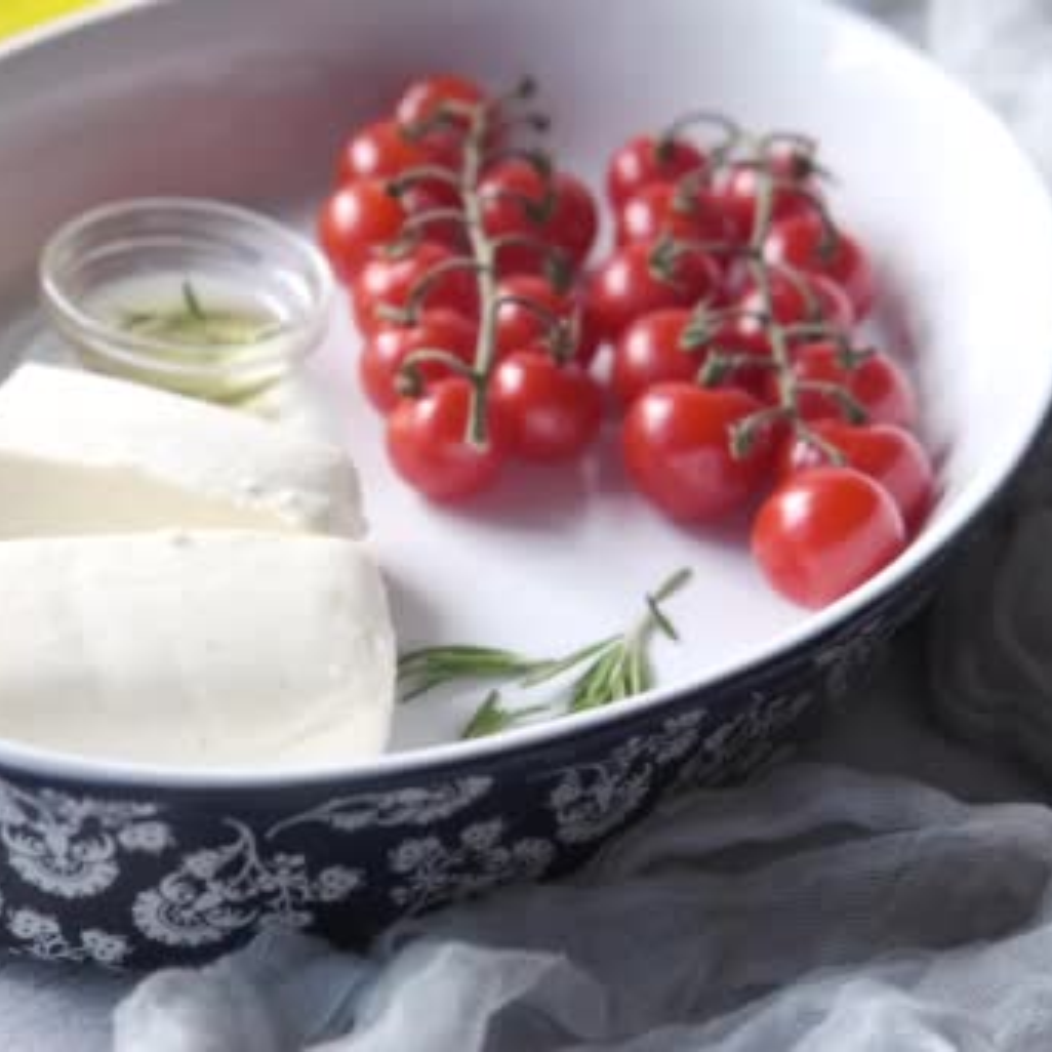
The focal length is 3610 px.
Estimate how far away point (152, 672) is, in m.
0.70
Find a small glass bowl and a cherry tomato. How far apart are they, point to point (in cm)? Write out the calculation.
Small glass bowl: at (186, 278), depth ≈ 87.7 cm
Cherry tomato: at (825, 533), depth ≈ 77.2 cm
Gap in the image plane ≈ 15.4 cm
Depth gap = 87.7 − 77.2 = 10.5 cm
Total distance = √(gap in the image plane² + depth gap²) = √(15.4² + 10.5²) = 18.6 cm
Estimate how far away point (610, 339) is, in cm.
86.4
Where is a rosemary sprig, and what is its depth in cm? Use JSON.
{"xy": [585, 690], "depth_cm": 75.6}
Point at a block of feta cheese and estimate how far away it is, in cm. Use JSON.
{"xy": [176, 647], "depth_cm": 70.7}
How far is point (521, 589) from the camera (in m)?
0.79
